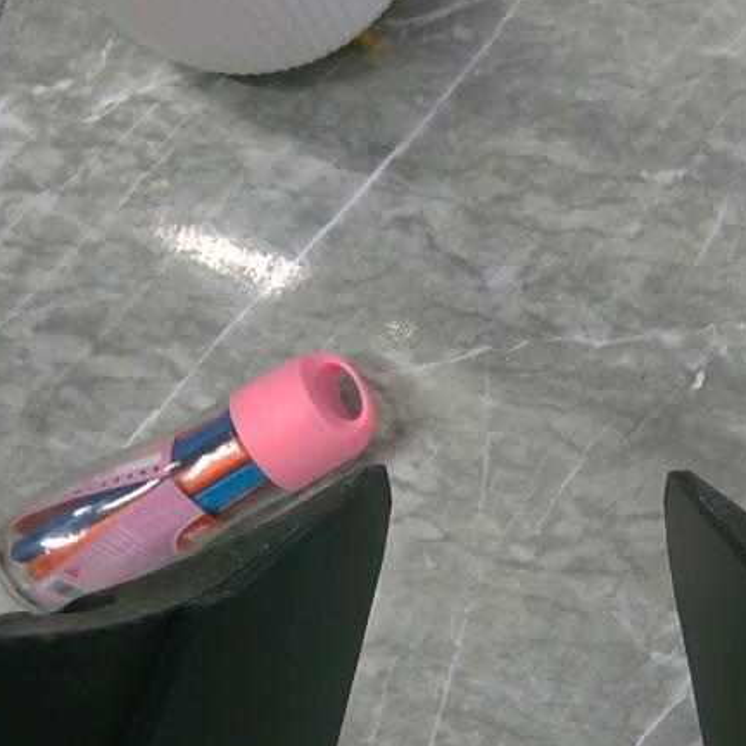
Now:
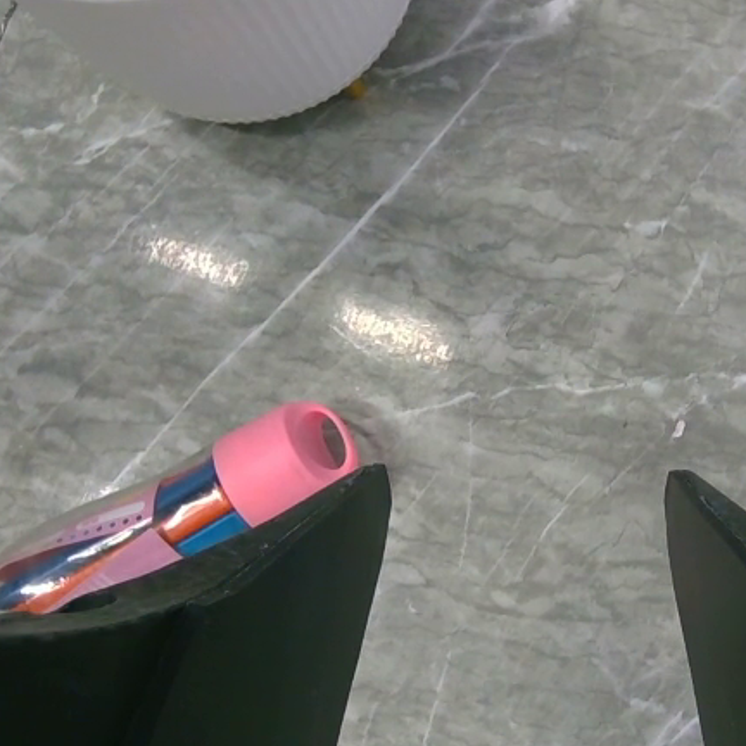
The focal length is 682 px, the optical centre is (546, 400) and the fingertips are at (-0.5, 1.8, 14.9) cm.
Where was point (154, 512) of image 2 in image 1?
[171, 463]
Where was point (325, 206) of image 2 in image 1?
[338, 160]
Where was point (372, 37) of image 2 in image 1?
out of view
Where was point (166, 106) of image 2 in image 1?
[174, 56]
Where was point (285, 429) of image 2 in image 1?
[302, 380]
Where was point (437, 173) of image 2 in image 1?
[450, 125]
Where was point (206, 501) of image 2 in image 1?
[224, 453]
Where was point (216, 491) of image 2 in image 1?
[234, 442]
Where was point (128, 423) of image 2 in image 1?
[143, 381]
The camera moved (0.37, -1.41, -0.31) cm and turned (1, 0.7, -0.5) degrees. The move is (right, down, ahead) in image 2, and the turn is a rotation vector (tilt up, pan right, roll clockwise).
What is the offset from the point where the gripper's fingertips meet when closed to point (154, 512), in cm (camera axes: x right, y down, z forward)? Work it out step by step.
In image 1: (171, 463)
Lens distortion: small
Without the rotation = (171, 463) rotated by (-1, -0.7, 0.5) degrees = (159, 472)
Parallax in y = 472 - 512 = -40 px
Pixels from centre = 472 - 400 = 72 px
Depth = (focal length * move down - pixels from centre * move ahead) / parallax = (682 * (-1.41) - 72 * (-0.31)) / (-40) = (-961.62 - (-22.32)) / (-40) = -939.3 / (-40) = 23.5 cm
Right of the camera = (x - centre x) * depth / focal length = (154 - 546) * 23.5 / 682 = -13.5 cm
Down from the camera = (y - centre y) * depth / focal length = (512 - 400) * 23.5 / 682 = 3.9 cm
Offset = (right, down, depth) - fingertips = (-13.5, 3.9, 23.5) - (-0.5, 1.8, 14.9) = (-13.0, 2.1, 8.6) cm
Would closing now pinch that exact spot? no
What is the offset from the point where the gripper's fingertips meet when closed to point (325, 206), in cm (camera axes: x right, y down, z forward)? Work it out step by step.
In image 1: (338, 160)
Lens distortion: small
Without the rotation = (338, 160) rotated by (-1, -0.7, 0.5) degrees = (332, 171)
Parallax in y = 171 - 206 = -35 px
Pixels from centre = 171 - 400 = -229 px
Depth = (focal length * move down - pixels from centre * move ahead) / parallax = (682 * (-1.41) - (-229) * (-0.31)) / (-35) = (-961.62 - 70.99) / (-35) = -1032.61 / (-35) = 29.5 cm
Right of the camera = (x - centre x) * depth / focal length = (325 - 546) * 29.5 / 682 = -9.6 cm
Down from the camera = (y - centre y) * depth / focal length = (206 - 400) * 29.5 / 682 = -8.4 cm
Offset = (right, down, depth) - fingertips = (-9.6, -8.4, 29.5) - (-0.5, 1.8, 14.9) = (-9.1, -10.2, 14.6) cm
Would closing now pinch that exact spot? no
